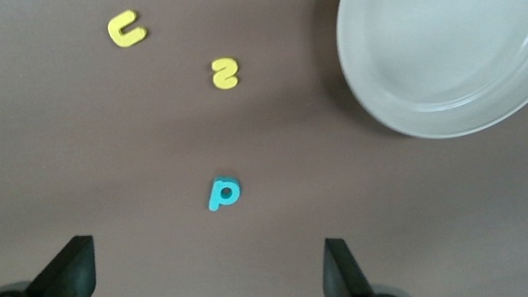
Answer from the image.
The plate located at [450, 10] is the target. How far do I shift sideways and vertically to align? A rough figure will do. 183 mm right, then 117 mm up
What distance along the pointing axis separates the jaws from the plate located at [450, 10]? A rough figure will do. 164 mm
